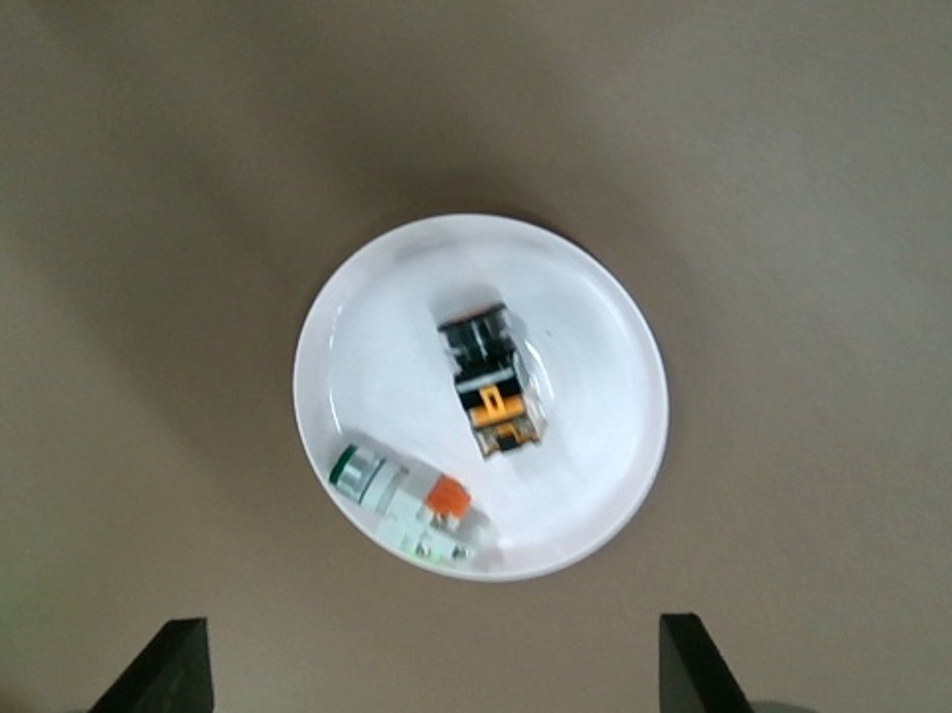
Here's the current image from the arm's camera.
> For my lab report, what is the width of the plate?
(A) 4.7 in
(B) 7.3 in
(B) 7.3 in
